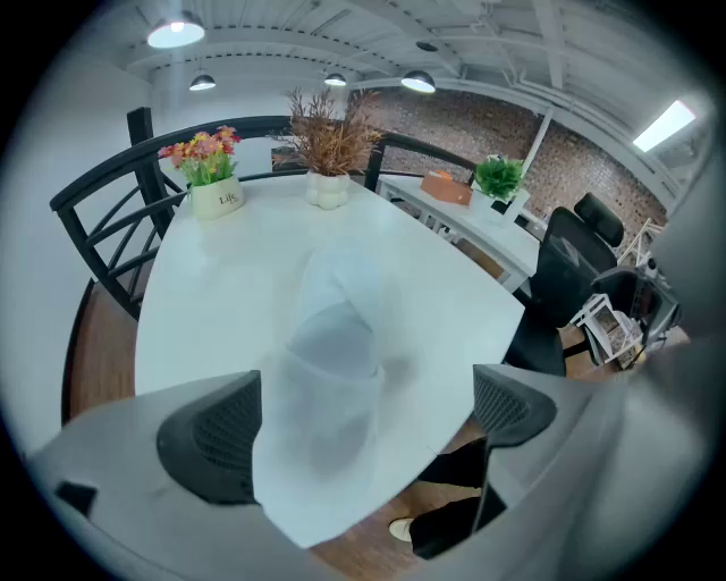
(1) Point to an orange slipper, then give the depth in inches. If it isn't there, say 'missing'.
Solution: missing
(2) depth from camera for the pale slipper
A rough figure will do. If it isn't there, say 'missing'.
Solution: roughly 7 inches
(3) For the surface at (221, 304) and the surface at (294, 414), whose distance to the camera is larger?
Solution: the surface at (221, 304)
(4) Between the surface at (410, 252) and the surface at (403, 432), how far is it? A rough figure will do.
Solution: roughly 12 inches
